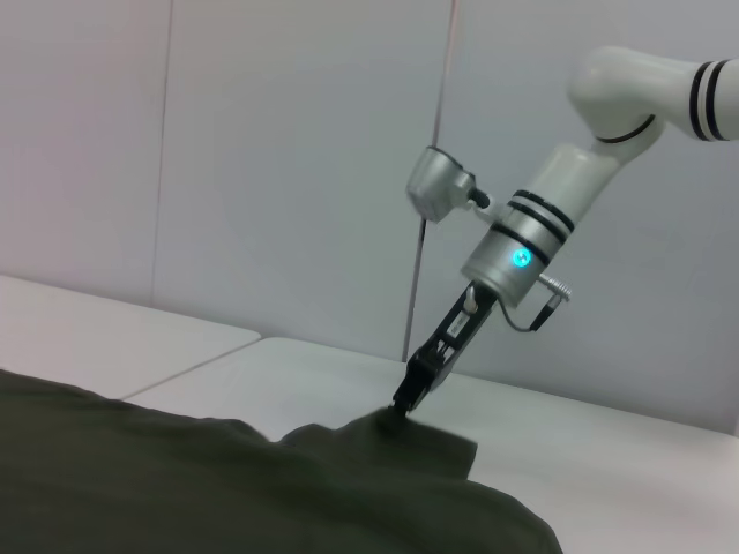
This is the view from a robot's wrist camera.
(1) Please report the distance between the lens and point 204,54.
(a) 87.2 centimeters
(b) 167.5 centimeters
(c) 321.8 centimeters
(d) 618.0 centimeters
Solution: (a) 87.2 centimeters
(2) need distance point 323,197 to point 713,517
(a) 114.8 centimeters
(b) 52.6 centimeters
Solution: (b) 52.6 centimeters
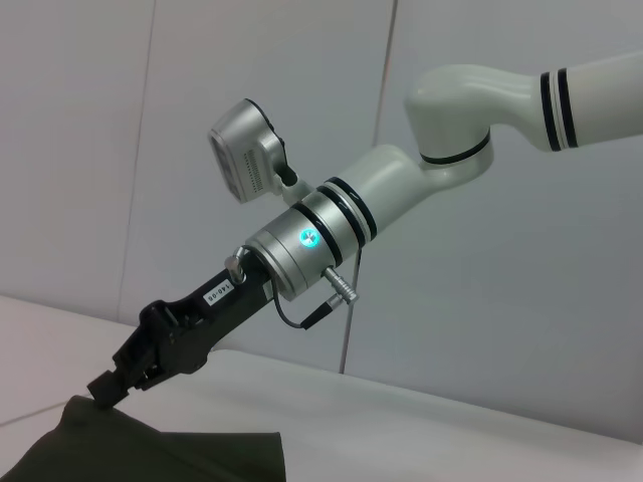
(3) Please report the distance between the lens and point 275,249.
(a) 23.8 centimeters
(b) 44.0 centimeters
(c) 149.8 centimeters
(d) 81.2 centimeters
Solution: (b) 44.0 centimeters
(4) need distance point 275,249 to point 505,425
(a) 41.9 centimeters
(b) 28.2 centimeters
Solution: (a) 41.9 centimeters
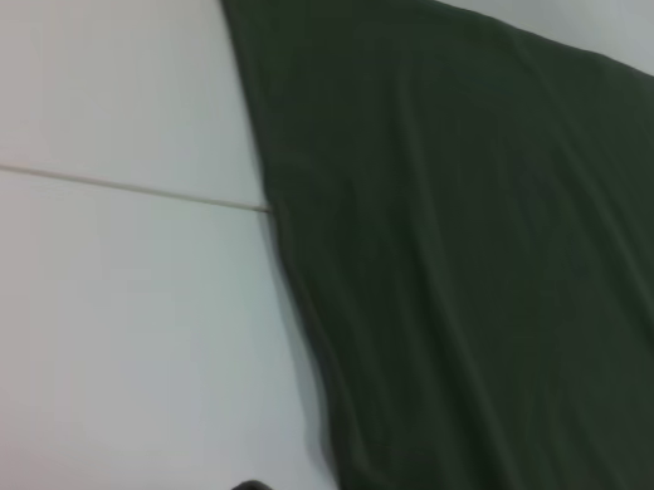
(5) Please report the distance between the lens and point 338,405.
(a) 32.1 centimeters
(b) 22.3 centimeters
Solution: (a) 32.1 centimeters
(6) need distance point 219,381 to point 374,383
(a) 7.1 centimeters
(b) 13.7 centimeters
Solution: (a) 7.1 centimeters
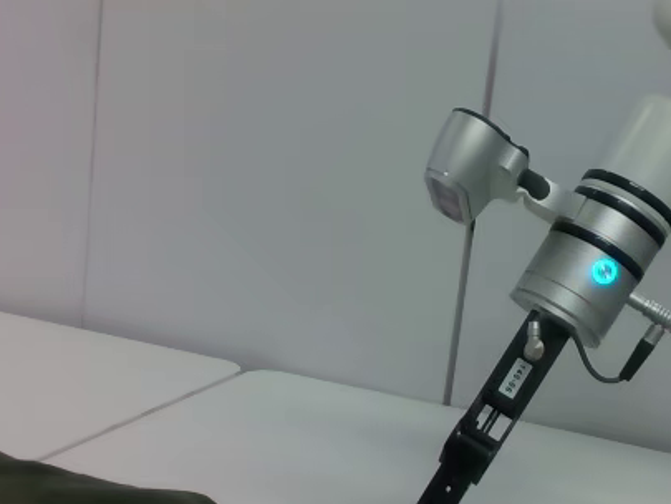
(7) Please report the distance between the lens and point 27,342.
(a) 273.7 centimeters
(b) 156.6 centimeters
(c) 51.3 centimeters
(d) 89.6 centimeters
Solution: (d) 89.6 centimeters
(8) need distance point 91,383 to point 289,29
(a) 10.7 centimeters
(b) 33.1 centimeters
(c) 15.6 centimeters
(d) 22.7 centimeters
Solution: (b) 33.1 centimeters
